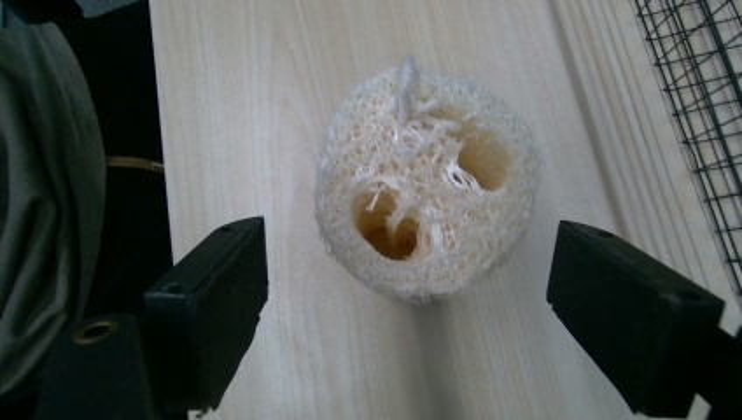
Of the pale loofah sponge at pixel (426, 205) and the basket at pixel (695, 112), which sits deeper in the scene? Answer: the basket
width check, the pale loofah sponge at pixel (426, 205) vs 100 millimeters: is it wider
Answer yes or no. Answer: no
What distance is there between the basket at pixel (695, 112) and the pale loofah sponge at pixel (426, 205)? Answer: 15.9 centimeters
